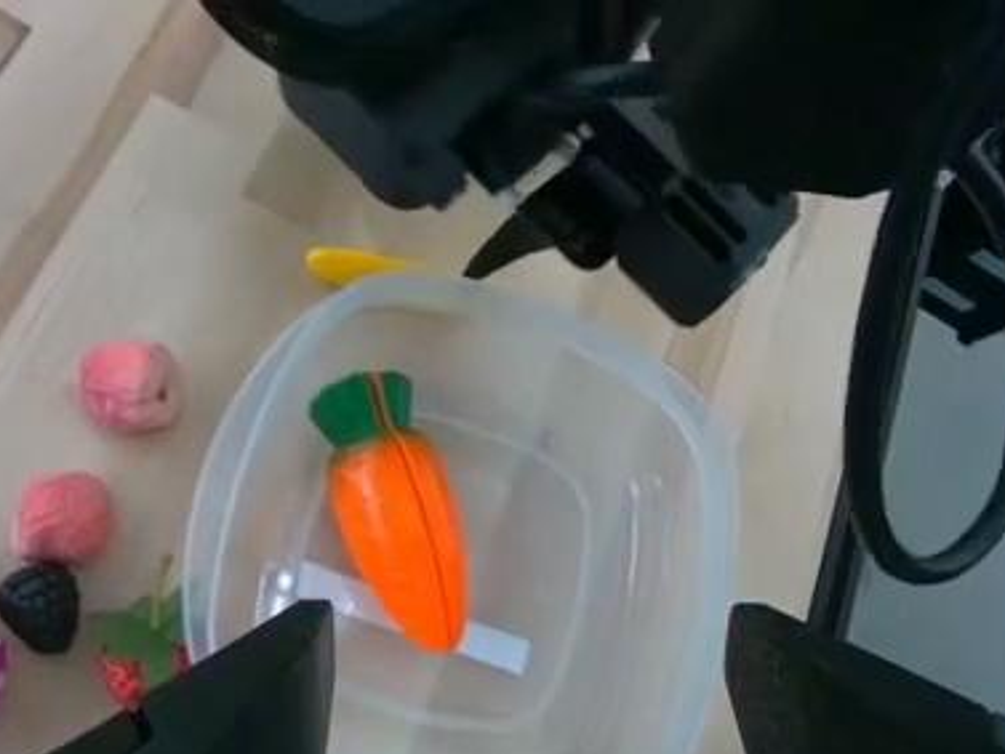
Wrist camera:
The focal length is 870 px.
Tell me which is wider in reality: the dark berry or the orange carrot.
a: the orange carrot
b: the dark berry
a
Horizontally, relative to the orange carrot, is the dark berry left or right in the picture?
a: right
b: left
b
